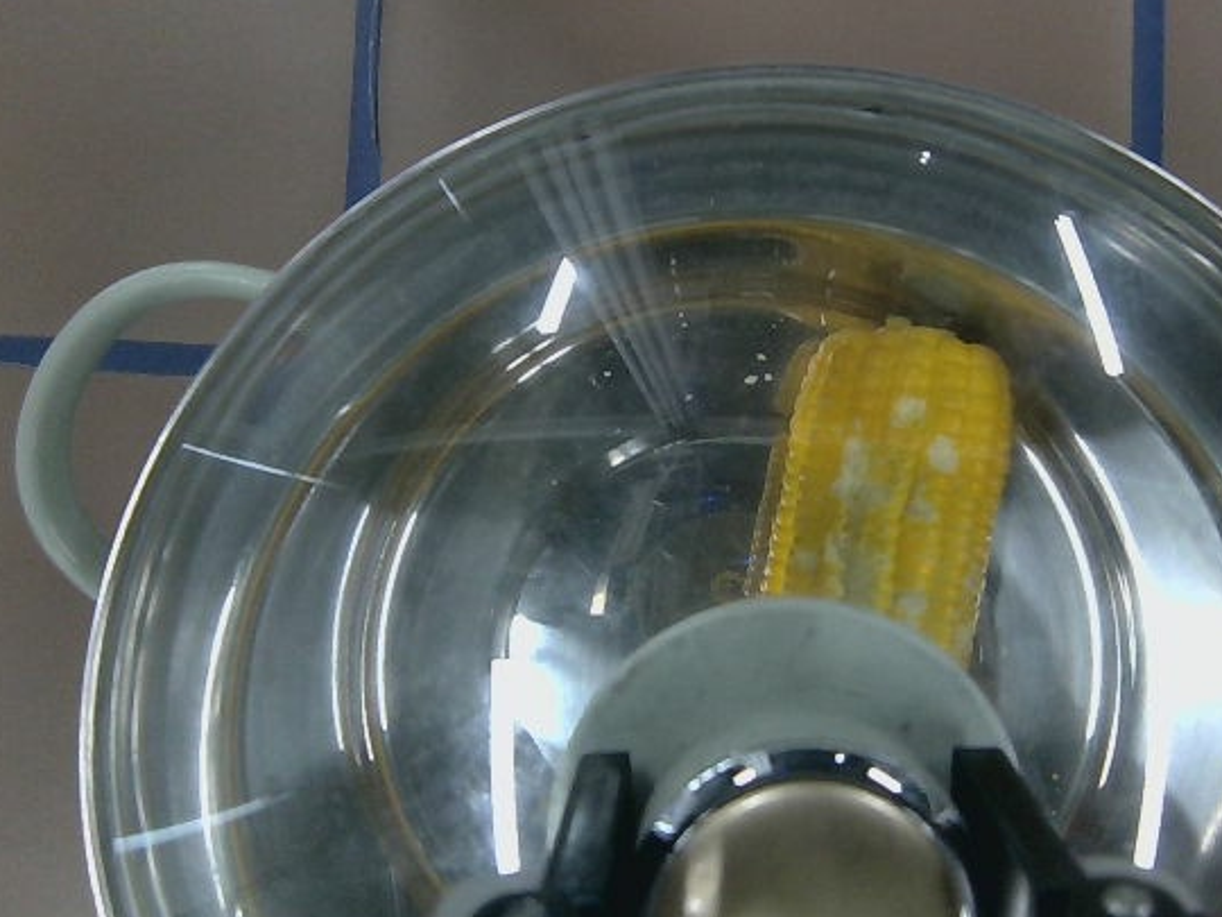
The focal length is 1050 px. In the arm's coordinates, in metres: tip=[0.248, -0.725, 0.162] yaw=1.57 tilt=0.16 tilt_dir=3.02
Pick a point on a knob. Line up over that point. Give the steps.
Knob: pixel (811, 902)
Where the gripper would land: (793, 814)
Gap right in the image ≈ -0.001 m
Gap up in the image ≈ 0.000 m
Image right, in the arm's axes = (cos(yaw), sin(yaw)) = (cos(1.57), sin(1.57)) = (0.001, 1.000)
Image up, in the arm's axes = (-sin(yaw), cos(yaw)) = (-1.000, 0.001)
Move = gap right × image right + gap up × image up = -0.001 × (0.001, 1.000) + 0.000 × (-1.000, 0.001) = (0.000, -0.001) m
Goal = tip + move = (0.248, -0.725) + (0.000, -0.001) = (0.248, -0.726) m
Distance to move = √(0.000² + (-0.001)²) = 0.001 m
Lined up already (within 0.02 m)? 0.001 < 0.02, so yes
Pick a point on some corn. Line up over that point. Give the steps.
Corn: pixel (892, 472)
Where the gripper would land: (793, 814)
Gap right in the image ≈ 0.028 m
Gap up in the image ≈ 0.053 m
Image right, in the arm's axes = (cos(yaw), sin(yaw)) = (cos(1.57), sin(1.57)) = (0.001, 1.000)
Image up, in the arm's axes = (-sin(yaw), cos(yaw)) = (-1.000, 0.001)
Move = gap right × image right + gap up × image up = 0.028 × (0.001, 1.000) + 0.053 × (-1.000, 0.001) = (-0.053, 0.028) m
Goal = tip + move = (0.248, -0.725) + (-0.053, 0.028) = (0.195, -0.697) m
Distance to move = √((-0.053)² + 0.028²) = 0.060 m
Lined up already (within 0.02 m)? 0.060 ≥ 0.02, so no
